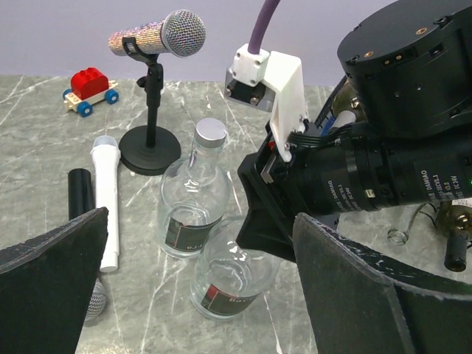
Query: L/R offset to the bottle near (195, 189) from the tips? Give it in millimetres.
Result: 17 to the left
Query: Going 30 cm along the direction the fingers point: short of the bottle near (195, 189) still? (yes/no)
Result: No
